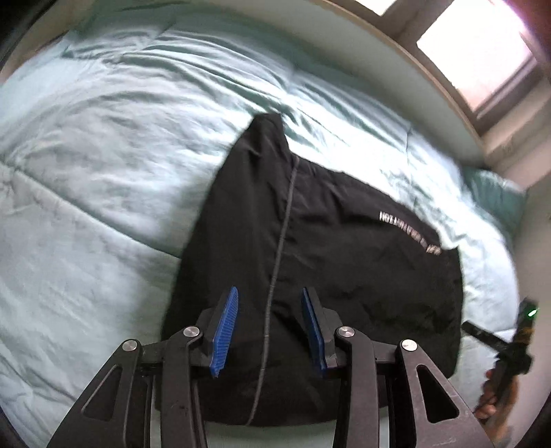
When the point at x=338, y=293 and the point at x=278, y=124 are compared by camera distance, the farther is the point at x=278, y=124.
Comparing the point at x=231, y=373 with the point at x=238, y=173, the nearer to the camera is the point at x=231, y=373.
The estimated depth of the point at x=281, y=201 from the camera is 19.3cm.
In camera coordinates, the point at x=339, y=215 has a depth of 21.2cm.
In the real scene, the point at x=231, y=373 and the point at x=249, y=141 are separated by 20.3cm, point to point.
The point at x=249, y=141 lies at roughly 19.5cm from the camera.
